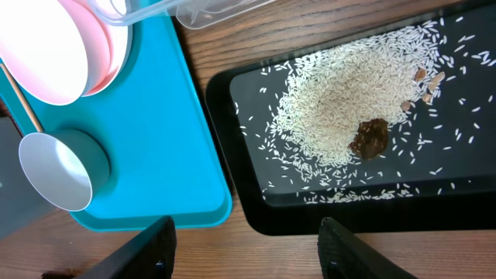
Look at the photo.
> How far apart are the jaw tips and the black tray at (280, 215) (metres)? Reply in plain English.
The fingertips are 0.220 metres from the black tray at (280, 215).
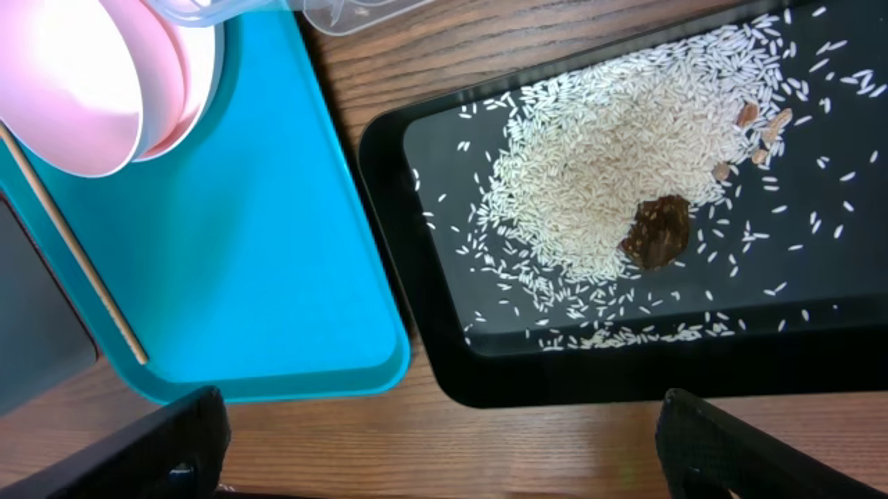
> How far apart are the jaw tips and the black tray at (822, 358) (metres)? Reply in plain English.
The fingertips are 0.250 metres from the black tray at (822, 358).
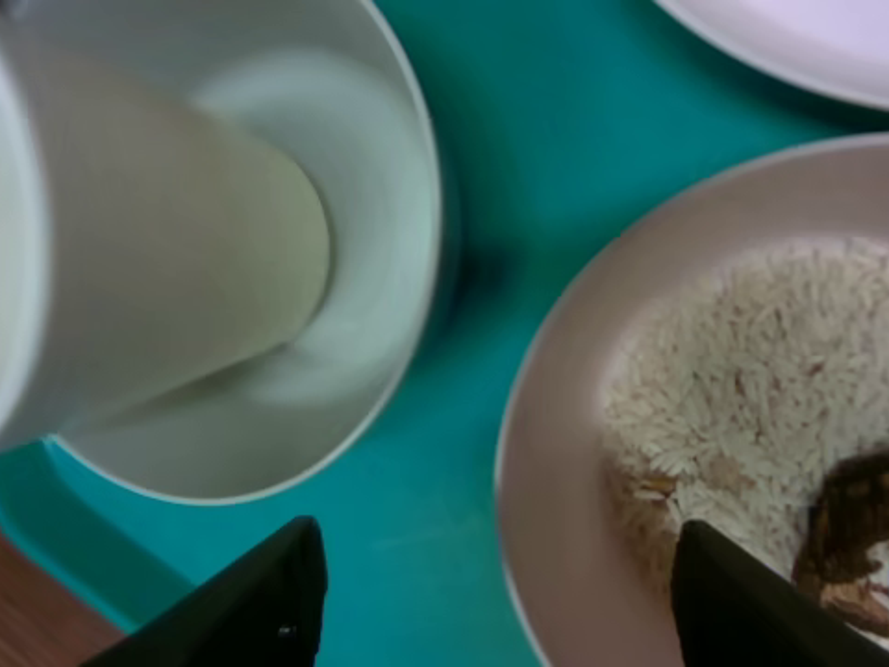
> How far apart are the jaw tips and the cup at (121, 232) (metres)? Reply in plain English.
The fingertips are 0.076 metres from the cup at (121, 232).
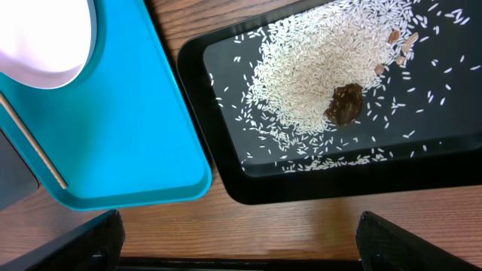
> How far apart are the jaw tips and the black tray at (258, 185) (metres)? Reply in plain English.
The fingertips are 0.210 metres from the black tray at (258, 185).
